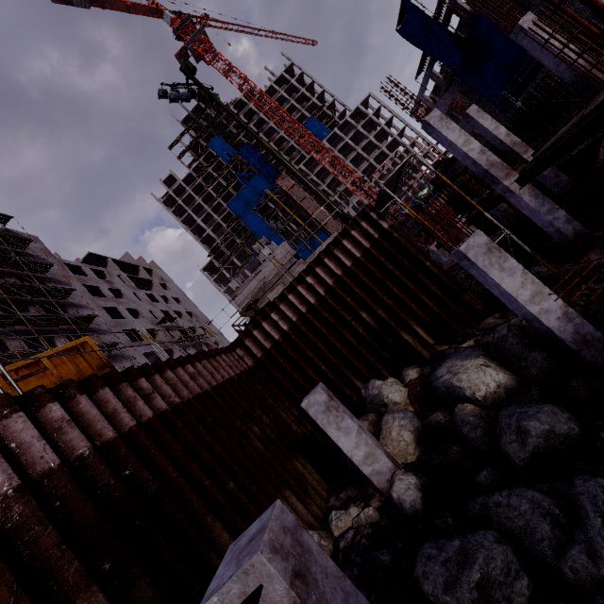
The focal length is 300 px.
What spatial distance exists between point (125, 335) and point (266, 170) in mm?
57449

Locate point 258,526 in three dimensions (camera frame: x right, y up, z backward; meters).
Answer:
(-0.35, -1.79, -2.41)

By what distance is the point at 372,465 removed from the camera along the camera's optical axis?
6.66m

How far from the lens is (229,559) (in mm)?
2320

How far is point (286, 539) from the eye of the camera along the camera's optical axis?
7.42ft

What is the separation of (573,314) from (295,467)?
7791 millimetres

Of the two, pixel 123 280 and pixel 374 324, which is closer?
pixel 374 324

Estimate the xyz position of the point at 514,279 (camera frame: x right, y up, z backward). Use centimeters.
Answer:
(458, 48, -650)

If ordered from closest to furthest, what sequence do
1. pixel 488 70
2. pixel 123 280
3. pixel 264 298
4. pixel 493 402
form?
1. pixel 493 402
2. pixel 264 298
3. pixel 488 70
4. pixel 123 280

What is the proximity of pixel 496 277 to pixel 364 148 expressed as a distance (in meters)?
78.8

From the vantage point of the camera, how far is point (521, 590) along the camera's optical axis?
12.8ft

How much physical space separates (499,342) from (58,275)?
1738 inches

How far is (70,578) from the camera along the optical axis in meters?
3.17

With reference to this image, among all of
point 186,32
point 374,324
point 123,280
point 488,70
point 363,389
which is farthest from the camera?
point 186,32

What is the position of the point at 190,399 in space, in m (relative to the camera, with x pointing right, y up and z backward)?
(-2.69, -2.35, -7.28)

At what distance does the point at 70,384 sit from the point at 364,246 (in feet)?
32.1

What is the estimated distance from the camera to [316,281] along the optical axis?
11.9 m

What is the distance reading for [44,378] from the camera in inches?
257

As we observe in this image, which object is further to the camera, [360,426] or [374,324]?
[374,324]

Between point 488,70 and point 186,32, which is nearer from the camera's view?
point 488,70

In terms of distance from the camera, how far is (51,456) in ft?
12.8

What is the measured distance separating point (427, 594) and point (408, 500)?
160 cm

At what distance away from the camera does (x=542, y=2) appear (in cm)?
2364
